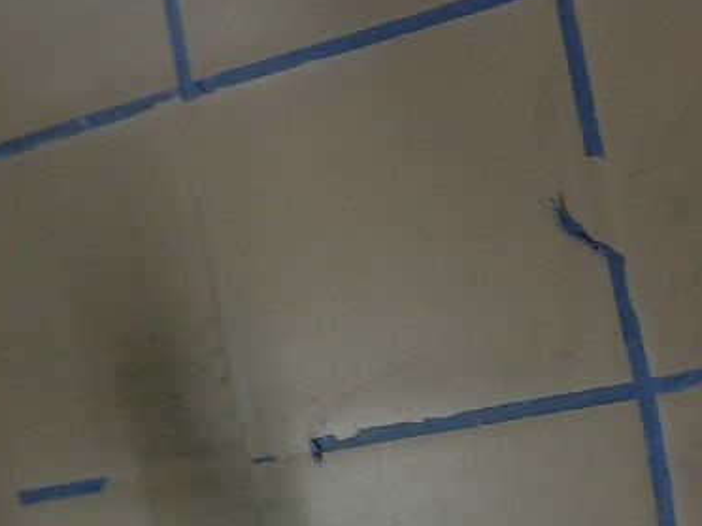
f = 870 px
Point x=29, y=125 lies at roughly 0.61 m from the camera.
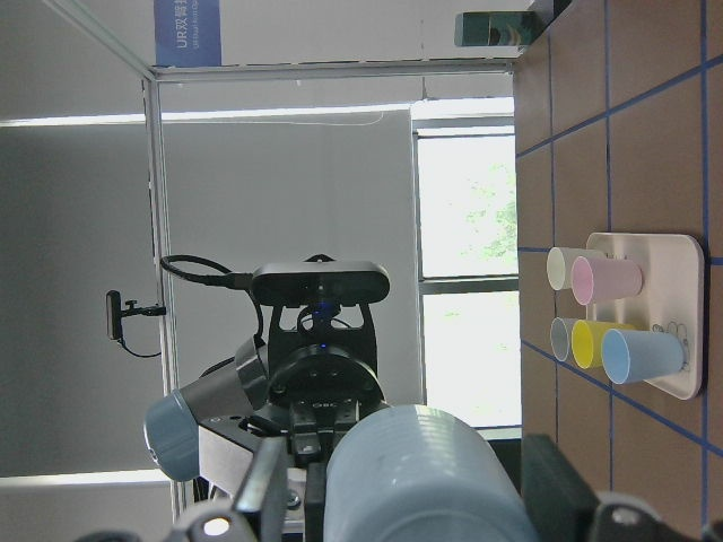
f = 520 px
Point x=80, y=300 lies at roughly 2.40 m from the camera.
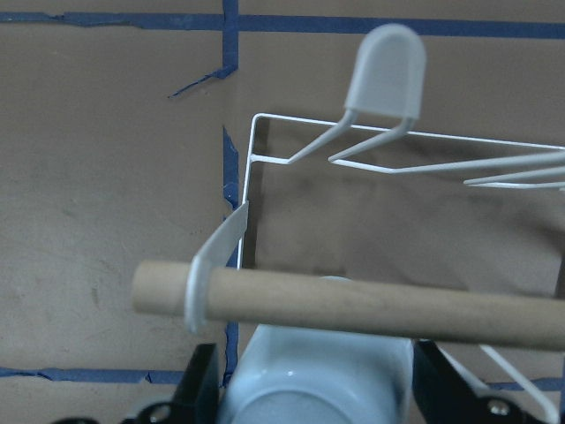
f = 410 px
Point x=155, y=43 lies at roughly 0.26 m from the camera.
